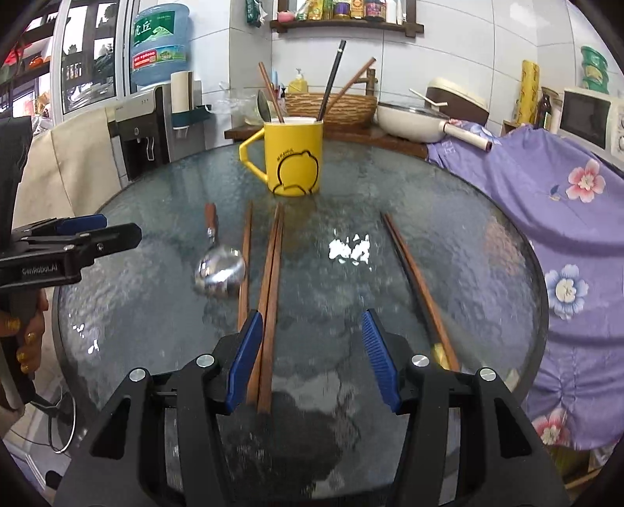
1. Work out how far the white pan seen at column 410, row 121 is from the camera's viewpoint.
The depth is 67.8 cm.
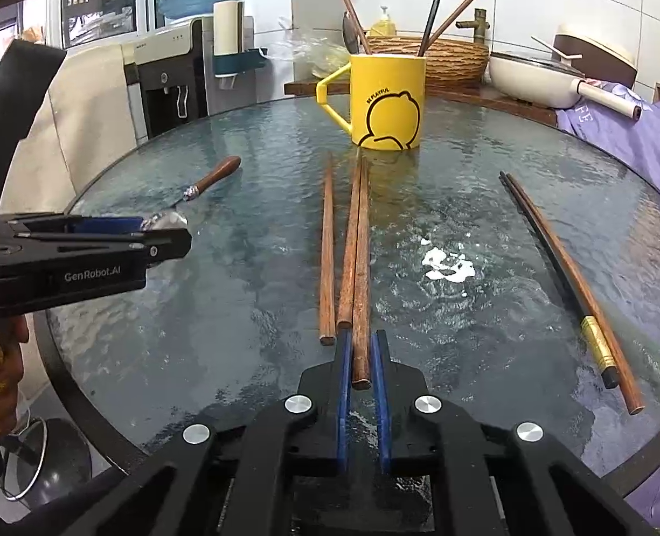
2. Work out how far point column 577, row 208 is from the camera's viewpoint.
The depth is 23.1 cm.
